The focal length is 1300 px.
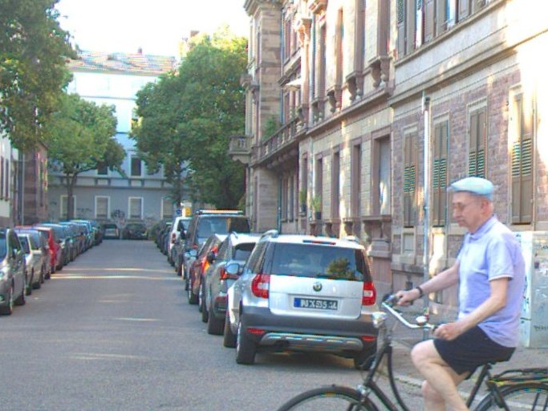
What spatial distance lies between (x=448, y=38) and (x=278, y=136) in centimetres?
3219

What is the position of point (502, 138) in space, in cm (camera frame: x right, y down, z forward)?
(392, -111, 2210)

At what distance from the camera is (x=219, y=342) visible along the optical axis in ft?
64.7

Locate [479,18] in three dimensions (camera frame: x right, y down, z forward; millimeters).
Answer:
(3774, -3299, 23716)

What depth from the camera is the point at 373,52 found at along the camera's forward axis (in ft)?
111

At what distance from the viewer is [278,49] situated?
64901mm

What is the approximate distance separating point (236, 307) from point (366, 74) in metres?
16.8

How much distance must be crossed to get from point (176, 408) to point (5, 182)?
65.2 metres

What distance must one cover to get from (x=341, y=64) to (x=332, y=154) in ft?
8.62

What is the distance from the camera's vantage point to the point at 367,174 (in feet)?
113

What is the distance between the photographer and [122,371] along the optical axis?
15.1 m

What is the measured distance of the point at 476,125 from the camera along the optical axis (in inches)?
931

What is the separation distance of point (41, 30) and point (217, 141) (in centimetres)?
4349

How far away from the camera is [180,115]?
78927 mm

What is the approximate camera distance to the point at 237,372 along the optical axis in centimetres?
1542

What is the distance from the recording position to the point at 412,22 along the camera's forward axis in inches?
1173

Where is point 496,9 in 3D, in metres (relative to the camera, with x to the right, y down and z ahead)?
(3.92, -3.32, 22.74)
